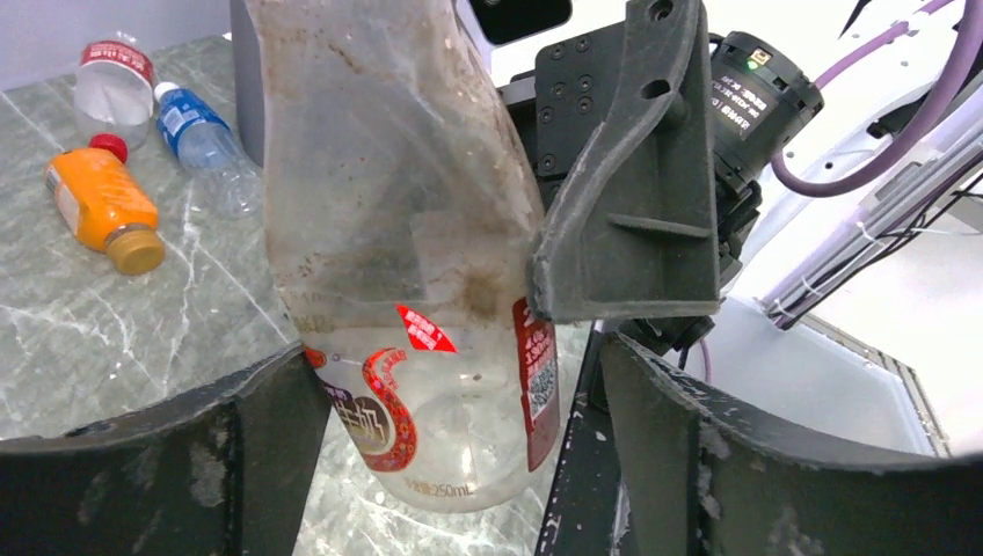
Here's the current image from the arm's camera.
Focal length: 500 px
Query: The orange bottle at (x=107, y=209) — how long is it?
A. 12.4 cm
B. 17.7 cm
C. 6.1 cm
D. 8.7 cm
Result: A
